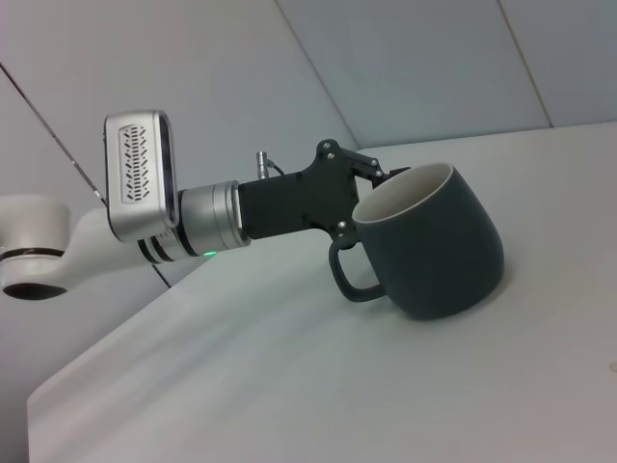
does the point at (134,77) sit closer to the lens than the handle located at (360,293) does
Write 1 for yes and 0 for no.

0

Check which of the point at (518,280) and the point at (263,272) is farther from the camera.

the point at (263,272)

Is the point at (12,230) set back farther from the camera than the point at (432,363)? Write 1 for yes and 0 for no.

1

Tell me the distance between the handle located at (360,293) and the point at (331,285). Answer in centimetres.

9.5 cm

